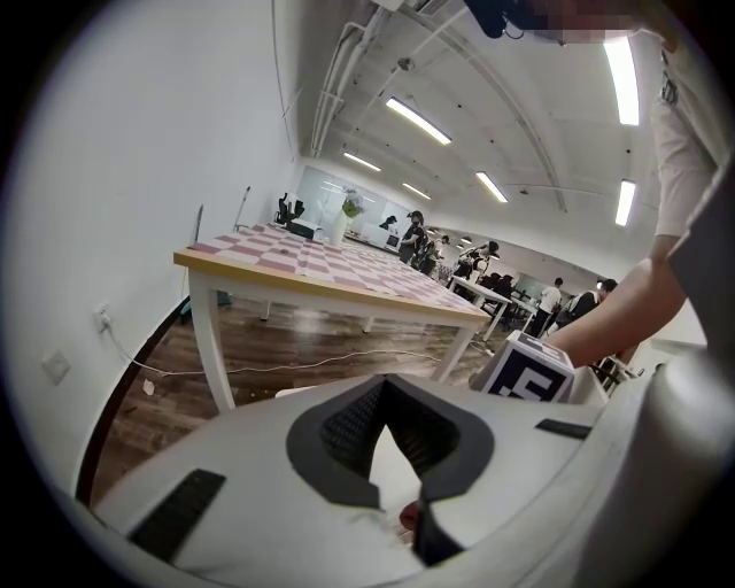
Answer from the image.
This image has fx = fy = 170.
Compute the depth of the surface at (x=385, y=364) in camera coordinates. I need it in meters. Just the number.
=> 1.23
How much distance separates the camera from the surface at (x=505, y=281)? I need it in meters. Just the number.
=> 3.15
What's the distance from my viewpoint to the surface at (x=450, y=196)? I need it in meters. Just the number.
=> 4.26
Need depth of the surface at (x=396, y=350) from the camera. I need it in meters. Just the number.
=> 1.43
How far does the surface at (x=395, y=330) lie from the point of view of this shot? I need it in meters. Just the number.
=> 1.74
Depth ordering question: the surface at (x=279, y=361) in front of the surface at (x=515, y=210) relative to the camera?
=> Yes.
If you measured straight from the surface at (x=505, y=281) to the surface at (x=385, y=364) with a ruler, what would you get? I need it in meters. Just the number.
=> 3.37
